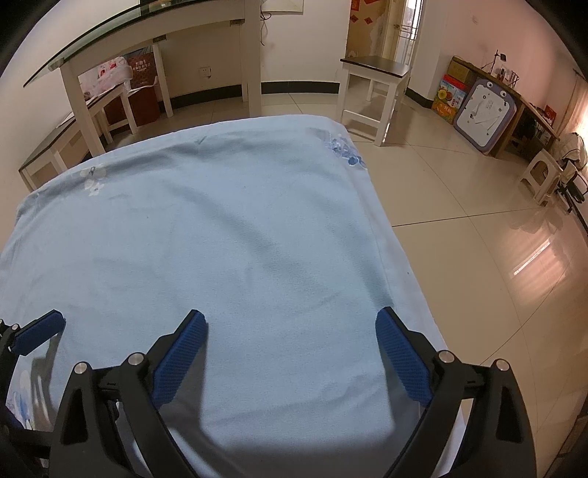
**Question:** Checking: how far is the dark-topped stool at (374, 92) from the glossy tiled floor at (477, 239)? Answer in mm. Digits only.
**Answer:** 1547

**Question:** Work out how far the glossy tiled floor at (477, 239) is from the camera's viewpoint. Answer in mm. Digits only.
**Answer:** 834

**Question:** What is the depth value of the dark-topped stool at (374, 92)? Answer in mm. Digits only.
**Answer:** 1568

**Question:** For this image, determine the depth of point (133, 178). Answer in mm. Digits only.
**Answer:** 194

**Question:** How far does point (285, 163) lie from the point of view of this shot? Answer in mm. Digits only.
**Answer:** 197

**Question:** Please estimate how far point (333, 432) lies from point (184, 203). Answer in mm. Digits only.
**Answer:** 196

